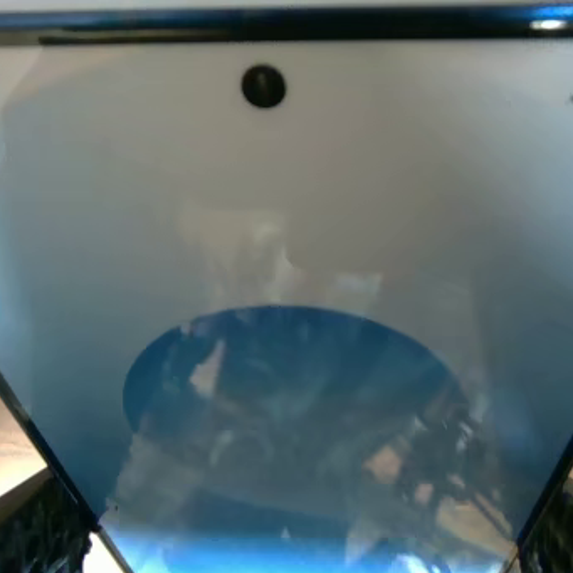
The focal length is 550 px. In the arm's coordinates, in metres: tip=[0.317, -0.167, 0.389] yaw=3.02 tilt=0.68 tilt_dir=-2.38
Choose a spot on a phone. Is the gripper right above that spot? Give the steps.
Phone: pixel (294, 236)
Where the gripper would land: (306, 496)
Gap right in the image: about -0.018 m
Gap up in the image: about 0.039 m
Image right, in the arm's axes = (cos(yaw), sin(yaw)) = (cos(3.02), sin(3.02)) = (-0.993, 0.121)
Image up, in the arm's axes = (-sin(yaw), cos(yaw)) = (-0.121, -0.993)
Move = gap right * image right + gap up * image up = -0.018 * (-0.993, 0.121) + 0.039 * (-0.121, -0.993) = (0.013, -0.041) m
Target = tip + move = (0.317, -0.167) + (0.013, -0.041) = (0.330, -0.208) m
Distance to move = sqrt(0.013^2 + (-0.041)^2) = 0.043 m
Lined up (within 0.02 m)? 0.043 >= 0.02, so no
